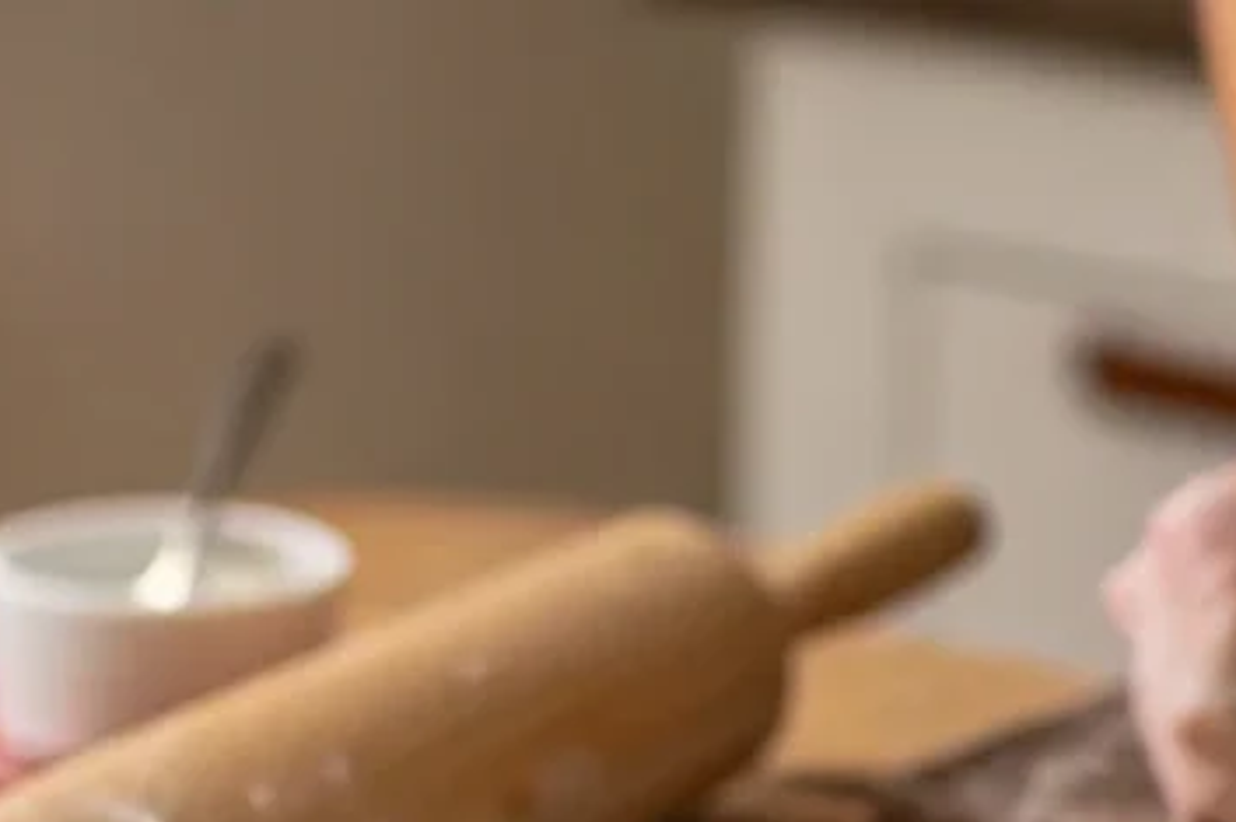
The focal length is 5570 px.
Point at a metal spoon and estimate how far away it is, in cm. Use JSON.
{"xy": [222, 470], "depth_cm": 123.7}
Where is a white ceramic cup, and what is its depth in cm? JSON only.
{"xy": [120, 638], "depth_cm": 118.3}
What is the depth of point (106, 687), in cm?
118.9
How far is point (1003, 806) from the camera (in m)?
1.18
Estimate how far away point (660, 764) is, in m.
1.18
